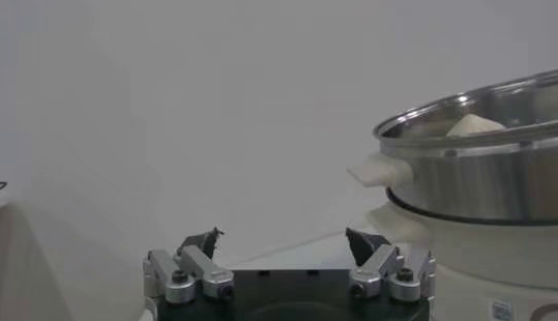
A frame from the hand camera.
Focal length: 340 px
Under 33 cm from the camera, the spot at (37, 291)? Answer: No
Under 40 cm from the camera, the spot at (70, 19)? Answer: No
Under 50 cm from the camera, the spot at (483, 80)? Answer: No
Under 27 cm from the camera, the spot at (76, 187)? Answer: No
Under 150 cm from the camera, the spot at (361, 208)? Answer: Yes
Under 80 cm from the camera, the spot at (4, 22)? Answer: Yes
